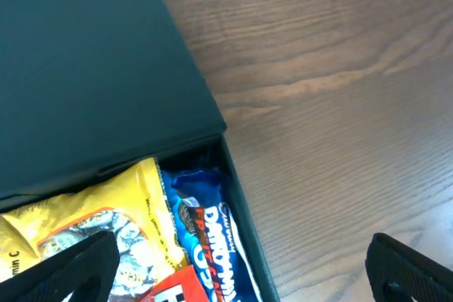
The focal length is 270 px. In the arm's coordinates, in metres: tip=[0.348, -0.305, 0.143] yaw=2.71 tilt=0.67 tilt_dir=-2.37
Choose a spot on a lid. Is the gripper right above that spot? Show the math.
Lid: pixel (91, 97)
Going straight down, the gripper lands at: (200, 222)
Gap right in the picture ≈ -0.074 m
Gap up in the picture ≈ 0.079 m
Picture right, in the arm's axes = (cos(yaw), sin(yaw)) = (cos(2.71), sin(2.71)) = (-0.908, 0.418)
Picture up, in the arm's axes = (-sin(yaw), cos(yaw)) = (-0.418, -0.908)
Move = gap right × picture right + gap up × picture up = -0.074 × (-0.908, 0.418) + 0.079 × (-0.418, -0.908) = (0.034, -0.103) m
New position = tip + move = (0.348, -0.305) + (0.034, -0.103) = (0.382, -0.408) m
Length of the move = √(0.034² + (-0.103)²) = 0.108 m
Lined up (within 0.02 m)? 0.108 ≥ 0.02, so no
